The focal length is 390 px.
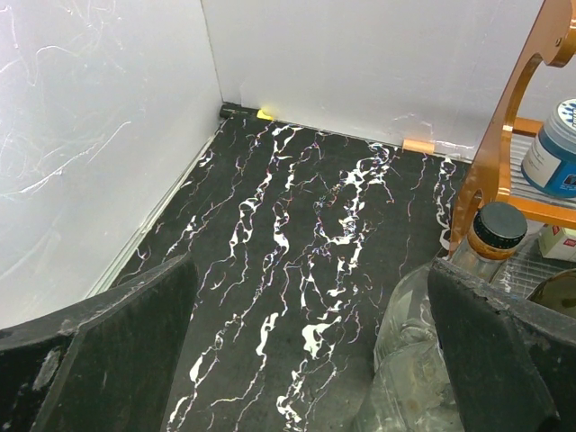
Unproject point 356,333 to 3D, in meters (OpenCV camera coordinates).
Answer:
(0.079, 0.133, 0.435)

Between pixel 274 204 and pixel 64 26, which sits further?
pixel 274 204

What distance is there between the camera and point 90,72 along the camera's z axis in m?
0.434

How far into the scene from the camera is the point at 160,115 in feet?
1.869

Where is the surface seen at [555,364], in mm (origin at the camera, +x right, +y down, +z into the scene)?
(49, 27, 67)

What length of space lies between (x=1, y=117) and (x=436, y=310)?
398mm

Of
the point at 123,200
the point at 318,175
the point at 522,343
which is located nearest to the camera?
the point at 522,343

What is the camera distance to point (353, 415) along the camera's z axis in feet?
1.255

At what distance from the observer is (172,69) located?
56.7 centimetres

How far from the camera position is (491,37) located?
19.15 inches

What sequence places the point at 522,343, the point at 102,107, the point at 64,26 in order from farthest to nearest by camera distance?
the point at 102,107 > the point at 64,26 > the point at 522,343

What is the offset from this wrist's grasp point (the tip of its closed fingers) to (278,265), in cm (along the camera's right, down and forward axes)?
(-2.0, 4.4, 34.7)

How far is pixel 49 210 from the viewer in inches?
17.04

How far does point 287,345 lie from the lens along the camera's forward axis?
1.413ft

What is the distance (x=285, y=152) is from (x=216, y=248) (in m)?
0.202

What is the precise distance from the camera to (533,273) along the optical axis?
464 mm

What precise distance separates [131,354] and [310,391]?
0.338 meters

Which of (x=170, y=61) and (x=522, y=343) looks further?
(x=170, y=61)

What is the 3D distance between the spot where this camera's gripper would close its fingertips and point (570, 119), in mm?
304

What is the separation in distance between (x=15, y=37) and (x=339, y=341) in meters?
0.423

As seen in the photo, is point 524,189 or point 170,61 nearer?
point 524,189

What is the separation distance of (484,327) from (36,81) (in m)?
0.432

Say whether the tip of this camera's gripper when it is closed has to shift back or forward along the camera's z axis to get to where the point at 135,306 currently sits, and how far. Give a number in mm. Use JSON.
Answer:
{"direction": "back", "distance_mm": 47}

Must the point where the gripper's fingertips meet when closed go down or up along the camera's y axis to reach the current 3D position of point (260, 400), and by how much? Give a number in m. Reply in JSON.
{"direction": "down", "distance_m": 0.169}

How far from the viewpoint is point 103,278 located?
0.505 m

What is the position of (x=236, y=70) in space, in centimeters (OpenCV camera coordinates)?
(-8.6, -24.5, 66.5)

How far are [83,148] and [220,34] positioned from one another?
0.299 metres
